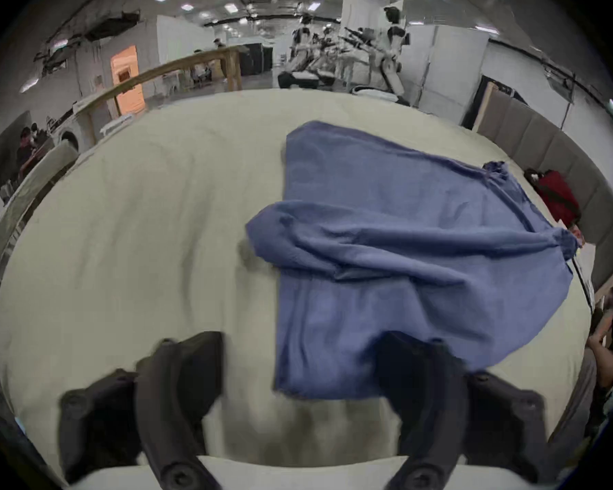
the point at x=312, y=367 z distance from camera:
8.9 cm
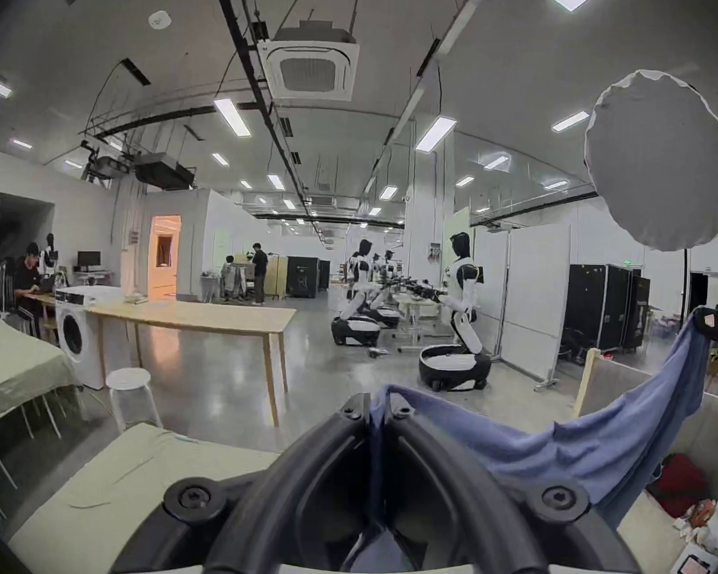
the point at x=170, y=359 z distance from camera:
249.3 cm
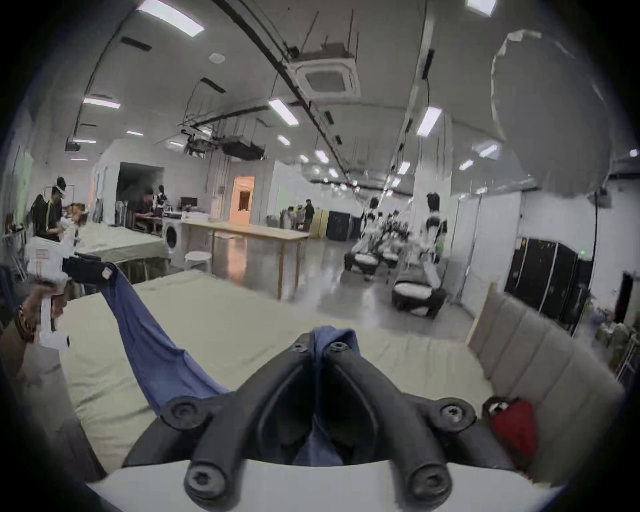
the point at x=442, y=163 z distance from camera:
452.5 cm
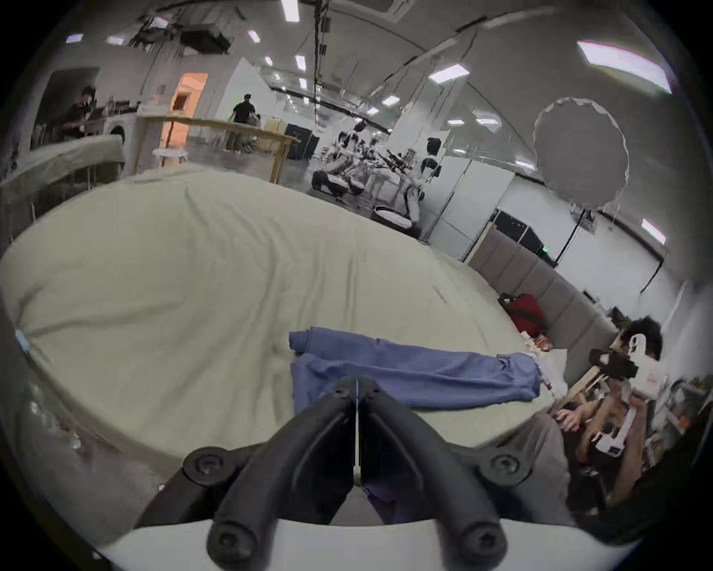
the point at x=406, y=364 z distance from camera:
30.6 cm
